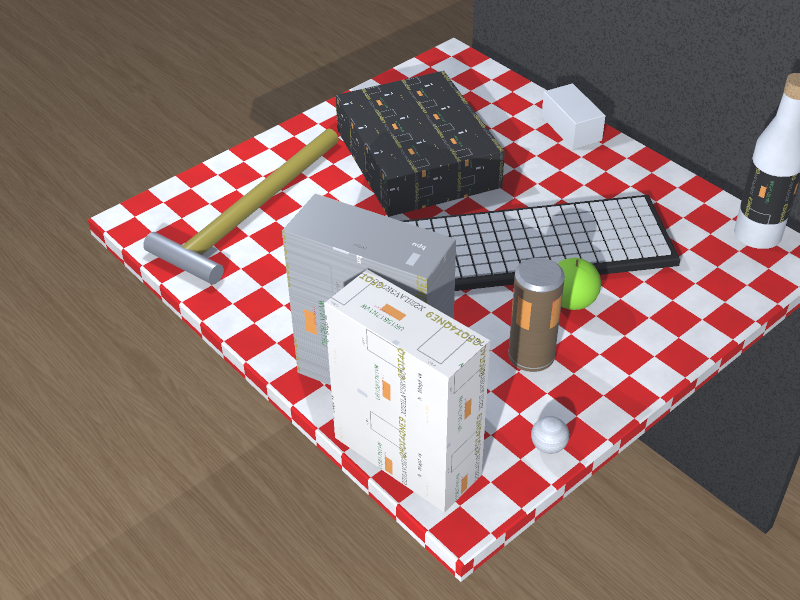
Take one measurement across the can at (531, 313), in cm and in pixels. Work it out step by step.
True size ≈ 5.1 cm
Edge pixels: (512, 311), (559, 317)
Apparent size = √((559 − 512)² + (317 − 311)²) = 47 px
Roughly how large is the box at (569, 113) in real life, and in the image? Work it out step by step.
True size ≈ 10.2 cm
Edge pixels: (547, 91), (597, 141)
Apparent size = √((597 − 547)² + (141 − 91)²) = 71 px
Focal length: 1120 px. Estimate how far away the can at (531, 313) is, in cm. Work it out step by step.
Distance from the camera = focal length × true size / apparent size = 1120 × 5.1 / 47 = 121.5 cm
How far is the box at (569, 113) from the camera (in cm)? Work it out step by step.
Distance from the camera = focal length × true size / apparent size = 1120 × 10.2 / 71 = 160.9 cm
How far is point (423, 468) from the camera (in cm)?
112.0
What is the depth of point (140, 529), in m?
1.902
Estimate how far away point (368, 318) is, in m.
1.054
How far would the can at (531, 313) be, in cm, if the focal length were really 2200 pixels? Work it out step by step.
Distance from the camera = focal length × true size / apparent size = 2200 × 5.1 / 47 = 238.7 cm
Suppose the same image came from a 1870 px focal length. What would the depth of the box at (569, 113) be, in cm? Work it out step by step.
Distance from the camera = focal length × true size / apparent size = 1870 × 10.2 / 71 = 268.6 cm
